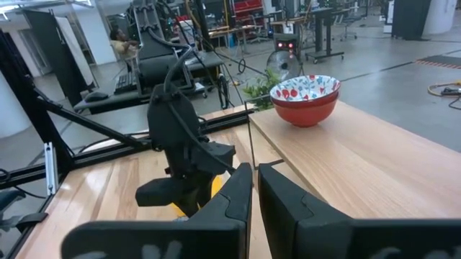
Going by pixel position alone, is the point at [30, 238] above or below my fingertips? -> below
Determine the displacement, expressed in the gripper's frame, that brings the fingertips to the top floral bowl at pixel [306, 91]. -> right: 135 millimeters, down: 32 millimeters and forward: 363 millimeters
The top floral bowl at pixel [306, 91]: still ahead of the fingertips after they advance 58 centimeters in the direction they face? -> no
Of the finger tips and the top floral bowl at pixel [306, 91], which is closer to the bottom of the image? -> the finger tips
